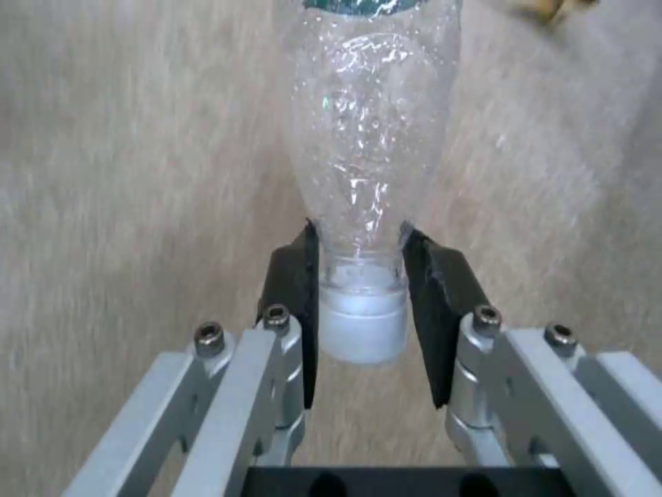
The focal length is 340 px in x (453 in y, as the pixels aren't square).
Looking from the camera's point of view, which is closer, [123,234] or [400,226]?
[400,226]

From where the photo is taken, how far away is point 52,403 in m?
0.163

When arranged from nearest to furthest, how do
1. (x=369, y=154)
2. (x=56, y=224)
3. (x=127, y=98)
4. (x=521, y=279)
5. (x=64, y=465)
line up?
(x=369, y=154)
(x=64, y=465)
(x=56, y=224)
(x=127, y=98)
(x=521, y=279)

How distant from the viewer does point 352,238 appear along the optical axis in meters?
0.122

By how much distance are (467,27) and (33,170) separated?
425mm

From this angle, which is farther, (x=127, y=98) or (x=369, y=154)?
(x=127, y=98)

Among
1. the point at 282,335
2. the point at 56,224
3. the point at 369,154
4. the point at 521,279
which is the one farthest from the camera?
the point at 521,279

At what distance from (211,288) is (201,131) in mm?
85

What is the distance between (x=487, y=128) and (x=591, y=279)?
0.484 feet

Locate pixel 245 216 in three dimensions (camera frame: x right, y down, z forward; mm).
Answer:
(-57, -17, 223)

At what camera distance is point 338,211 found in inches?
4.78

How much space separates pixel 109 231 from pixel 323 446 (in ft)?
0.506

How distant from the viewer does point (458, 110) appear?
13.35 inches

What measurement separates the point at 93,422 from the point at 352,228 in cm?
15.1

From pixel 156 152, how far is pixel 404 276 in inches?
6.87

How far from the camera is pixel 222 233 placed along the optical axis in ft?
0.706

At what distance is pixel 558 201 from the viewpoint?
34.3 centimetres

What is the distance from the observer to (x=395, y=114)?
0.114 meters

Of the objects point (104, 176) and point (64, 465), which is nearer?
point (64, 465)

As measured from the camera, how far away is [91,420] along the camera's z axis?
0.166 meters

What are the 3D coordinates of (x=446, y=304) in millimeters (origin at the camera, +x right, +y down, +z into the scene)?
(33, 12, 96)

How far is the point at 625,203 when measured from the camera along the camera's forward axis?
0.381 metres

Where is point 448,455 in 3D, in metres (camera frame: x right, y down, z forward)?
(0.076, 0.100, 0.216)
